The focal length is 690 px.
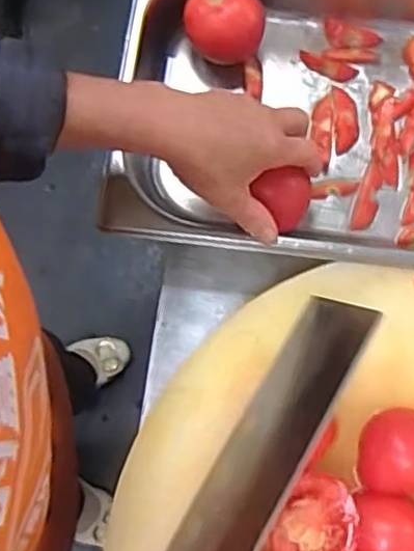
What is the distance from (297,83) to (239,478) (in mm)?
347

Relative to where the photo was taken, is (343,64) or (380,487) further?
(343,64)

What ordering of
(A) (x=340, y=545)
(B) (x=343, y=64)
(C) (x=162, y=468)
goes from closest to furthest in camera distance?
(A) (x=340, y=545), (C) (x=162, y=468), (B) (x=343, y=64)

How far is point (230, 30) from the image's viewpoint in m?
0.561

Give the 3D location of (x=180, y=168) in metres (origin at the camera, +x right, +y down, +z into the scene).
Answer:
(-0.018, -0.073, 0.461)

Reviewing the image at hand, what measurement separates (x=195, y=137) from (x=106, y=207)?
0.351 ft

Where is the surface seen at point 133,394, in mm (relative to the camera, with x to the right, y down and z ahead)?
(-137, 220, 1326)

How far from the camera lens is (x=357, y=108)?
23.81 inches

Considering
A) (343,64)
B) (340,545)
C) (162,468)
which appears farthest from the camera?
(343,64)

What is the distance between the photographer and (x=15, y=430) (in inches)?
11.47

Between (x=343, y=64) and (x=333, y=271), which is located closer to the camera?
(x=333, y=271)

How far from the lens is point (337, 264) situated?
1.696 feet

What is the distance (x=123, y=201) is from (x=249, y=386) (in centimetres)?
16.7

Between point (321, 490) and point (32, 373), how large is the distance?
22.2 centimetres

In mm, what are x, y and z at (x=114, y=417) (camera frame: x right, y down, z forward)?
(-167, 255, 1294)

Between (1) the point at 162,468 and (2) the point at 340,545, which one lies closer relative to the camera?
(2) the point at 340,545

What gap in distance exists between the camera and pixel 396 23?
0.612m

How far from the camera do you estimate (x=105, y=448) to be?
125.9 centimetres

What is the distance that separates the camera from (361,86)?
60.7 centimetres

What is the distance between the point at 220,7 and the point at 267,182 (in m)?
0.157

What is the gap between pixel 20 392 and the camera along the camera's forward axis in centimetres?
30.3

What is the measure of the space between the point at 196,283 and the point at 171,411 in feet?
0.389

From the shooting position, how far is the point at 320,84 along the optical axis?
2.008 ft
